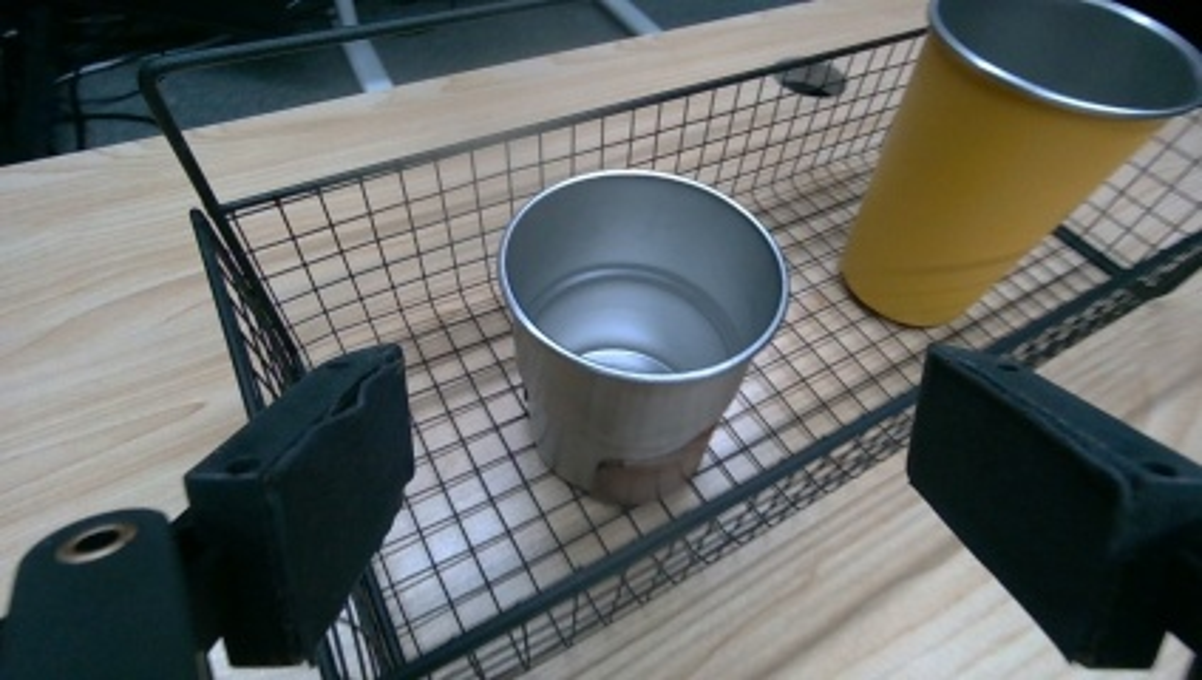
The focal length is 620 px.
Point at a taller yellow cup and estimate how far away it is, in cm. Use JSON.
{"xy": [1016, 151], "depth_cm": 19.1}
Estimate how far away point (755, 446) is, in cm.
23.1
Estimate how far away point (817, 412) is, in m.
0.24
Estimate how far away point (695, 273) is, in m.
0.21
